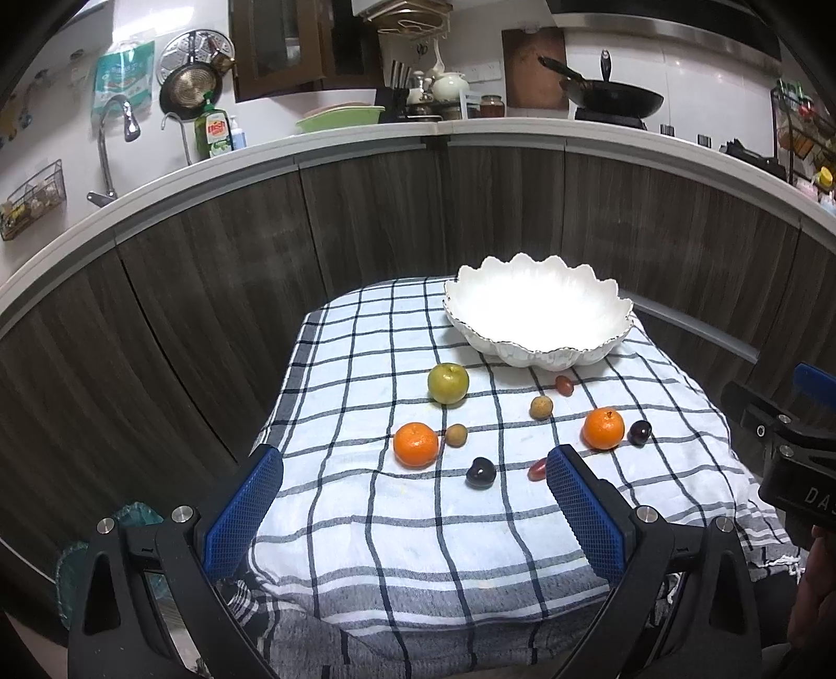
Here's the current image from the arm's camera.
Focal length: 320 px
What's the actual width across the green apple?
About 4.6 centimeters.

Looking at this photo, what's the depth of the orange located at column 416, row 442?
About 29.5 centimeters.

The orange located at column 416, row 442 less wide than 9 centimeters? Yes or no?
Yes.

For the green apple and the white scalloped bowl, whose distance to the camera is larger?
The white scalloped bowl.

